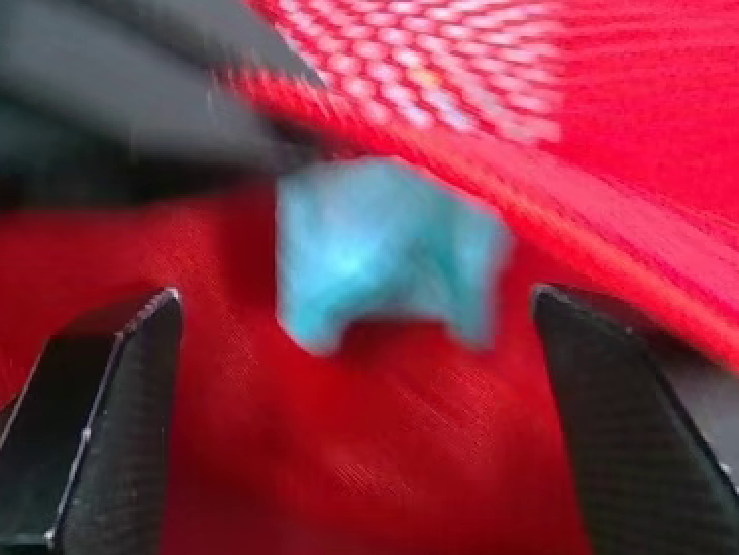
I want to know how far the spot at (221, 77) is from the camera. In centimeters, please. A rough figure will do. Around 7 centimeters.
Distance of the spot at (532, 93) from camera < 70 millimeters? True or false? False.
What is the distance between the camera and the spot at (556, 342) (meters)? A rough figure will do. Around 0.10 meters.
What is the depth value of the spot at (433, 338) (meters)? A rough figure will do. Around 0.11 meters.
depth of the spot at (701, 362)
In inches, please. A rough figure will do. Around 3 inches.
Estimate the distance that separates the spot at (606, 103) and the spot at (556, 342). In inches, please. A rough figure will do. Around 2 inches.
